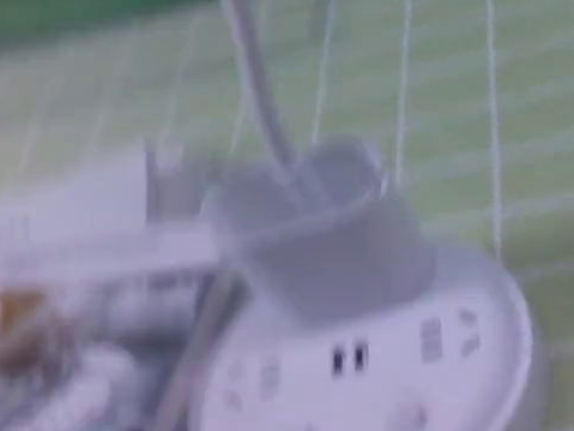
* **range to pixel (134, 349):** 43.8 centimeters
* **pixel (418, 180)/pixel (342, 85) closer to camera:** pixel (418, 180)
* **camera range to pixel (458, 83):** 53.8 centimeters
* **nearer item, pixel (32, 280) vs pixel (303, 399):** pixel (303, 399)
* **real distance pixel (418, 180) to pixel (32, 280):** 17.7 centimeters
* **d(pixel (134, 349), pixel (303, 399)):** 8.0 centimeters
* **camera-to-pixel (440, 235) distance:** 46.7 centimeters
